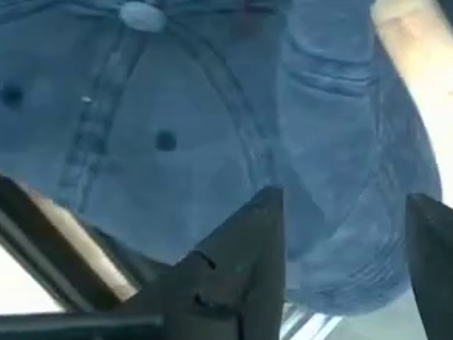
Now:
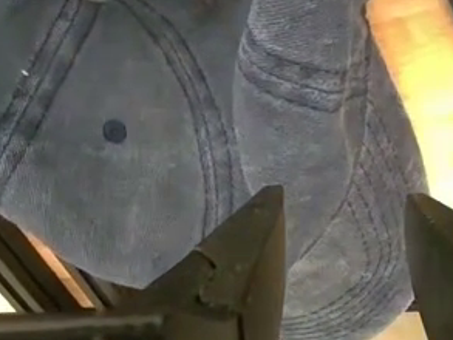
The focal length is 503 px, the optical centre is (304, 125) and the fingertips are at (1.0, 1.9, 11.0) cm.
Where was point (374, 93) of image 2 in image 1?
[384, 80]
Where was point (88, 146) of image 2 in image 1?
[147, 154]
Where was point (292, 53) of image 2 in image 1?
[330, 52]
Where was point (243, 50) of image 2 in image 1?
[287, 55]
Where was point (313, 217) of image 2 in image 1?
[348, 188]
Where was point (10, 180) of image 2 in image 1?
[91, 188]
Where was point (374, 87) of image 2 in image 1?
[384, 75]
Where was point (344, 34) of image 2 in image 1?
[366, 34]
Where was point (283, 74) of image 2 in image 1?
[322, 70]
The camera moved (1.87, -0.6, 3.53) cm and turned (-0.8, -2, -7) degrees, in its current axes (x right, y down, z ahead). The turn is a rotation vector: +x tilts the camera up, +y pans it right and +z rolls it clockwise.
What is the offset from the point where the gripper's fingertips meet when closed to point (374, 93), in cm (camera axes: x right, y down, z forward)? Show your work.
Same point in image 1: (384, 80)
Lens distortion: small
Without the rotation = (384, 80) rotated by (0.8, 2, 7) degrees = (408, 84)
Disparity in x = 408 - 374 = 34 px
Pixels from centre = 408 - 304 = 104 px
Depth = (focal length * move right - pixels from centre * move ahead) / disparity = (503 * 1.87 - 104 * 3.53) / 34 = (940.61 - 367.12) / 34 = 573.49 / 34 = 16.9 cm
Right of the camera = (x - centre x) * depth / focal length = (374 - 304) * 16.9 / 503 = 2.4 cm
Down from the camera = (y - centre y) * depth / focal length = (93 - 125) * 16.9 / 503 = -1.1 cm
Offset = (right, down, depth) - fingertips = (2.4, -1.1, 16.9) - (1.0, 1.9, 11.0) = (1.4, -3.0, 5.9) cm
Between the fingers? no
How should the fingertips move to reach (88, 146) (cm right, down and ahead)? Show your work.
Same point in image 1: (147, 154)
Lens distortion: small
Without the rotation = (147, 154) rotated by (0.8, 2, 7) degrees = (164, 129)
Disparity in x = 164 - 88 = 76 px
Pixels from centre = 164 - 304 = -140 px
Depth = (focal length * move right - pixels from centre * move ahead) / disparity = (503 * 1.87 - (-140) * 3.53) / 76 = (940.61 - (-494.2)) / 76 = 1434.81 / 76 = 18.9 cm
Right of the camera = (x - centre x) * depth / focal length = (88 - 304) * 18.9 / 503 = -8.1 cm
Down from the camera = (y - centre y) * depth / focal length = (146 - 125) * 18.9 / 503 = 0.8 cm
Offset = (right, down, depth) - fingertips = (-8.1, 0.8, 18.9) - (1.0, 1.9, 11.0) = (-9.1, -1.1, 7.9) cm
Between the fingers? no
